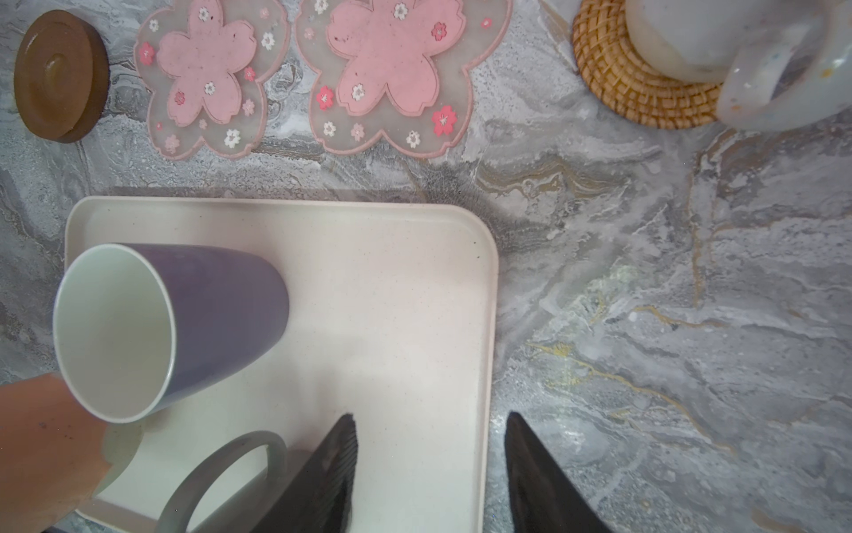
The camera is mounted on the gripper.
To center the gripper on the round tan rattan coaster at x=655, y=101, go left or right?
right
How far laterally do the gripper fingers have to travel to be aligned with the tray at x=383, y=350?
2.9 centimetres to the left
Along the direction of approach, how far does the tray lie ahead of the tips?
9.9 centimetres
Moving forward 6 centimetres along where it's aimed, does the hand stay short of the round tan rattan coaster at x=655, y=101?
yes
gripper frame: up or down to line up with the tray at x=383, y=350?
down
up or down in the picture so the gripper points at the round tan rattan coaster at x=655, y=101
up
